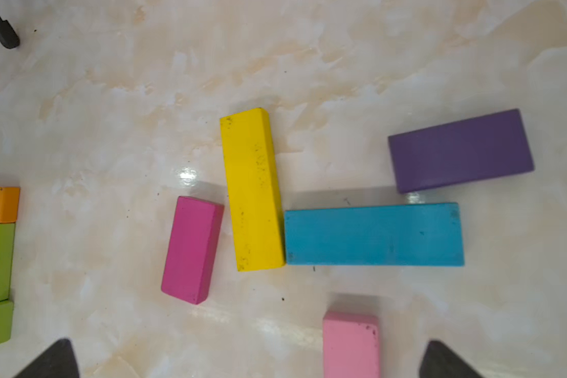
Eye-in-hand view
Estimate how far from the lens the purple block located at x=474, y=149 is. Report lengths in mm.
Approximately 171 mm.
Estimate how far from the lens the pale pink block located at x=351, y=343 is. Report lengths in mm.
Approximately 181 mm.
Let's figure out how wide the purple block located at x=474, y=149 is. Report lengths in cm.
I'd say 2.9 cm.
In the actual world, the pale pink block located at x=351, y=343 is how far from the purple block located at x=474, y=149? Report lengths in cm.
About 11.2 cm.
